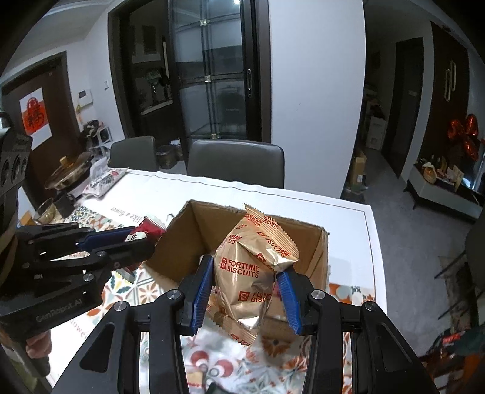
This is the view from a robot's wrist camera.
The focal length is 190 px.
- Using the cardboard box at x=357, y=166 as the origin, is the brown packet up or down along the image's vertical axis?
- Down
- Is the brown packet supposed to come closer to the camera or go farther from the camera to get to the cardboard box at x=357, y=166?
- Farther
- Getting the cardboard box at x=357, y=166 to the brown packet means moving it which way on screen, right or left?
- Left
